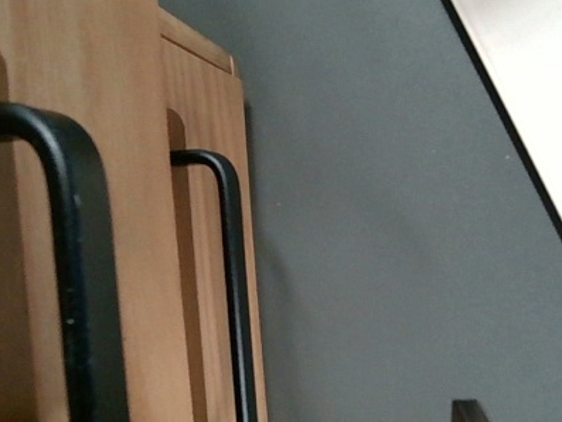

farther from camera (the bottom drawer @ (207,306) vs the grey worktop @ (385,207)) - the grey worktop
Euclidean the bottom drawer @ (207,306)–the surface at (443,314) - 164 millimetres
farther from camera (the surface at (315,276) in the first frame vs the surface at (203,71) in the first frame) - the surface at (315,276) in the first frame
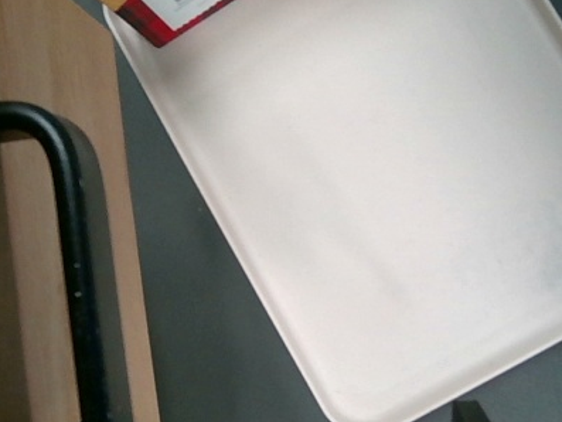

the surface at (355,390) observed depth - 375 millimetres
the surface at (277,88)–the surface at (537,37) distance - 182 millimetres
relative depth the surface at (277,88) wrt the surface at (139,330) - 184 millimetres
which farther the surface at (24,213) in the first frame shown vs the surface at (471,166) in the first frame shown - the surface at (471,166) in the first frame shown
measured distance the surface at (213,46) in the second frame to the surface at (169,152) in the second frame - 83 millimetres
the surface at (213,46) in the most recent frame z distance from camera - 399 millimetres
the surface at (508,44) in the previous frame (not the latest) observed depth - 339 millimetres
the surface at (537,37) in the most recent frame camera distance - 362 millimetres
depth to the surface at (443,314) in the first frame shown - 361 millimetres
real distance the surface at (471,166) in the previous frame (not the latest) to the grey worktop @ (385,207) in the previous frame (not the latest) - 63 millimetres
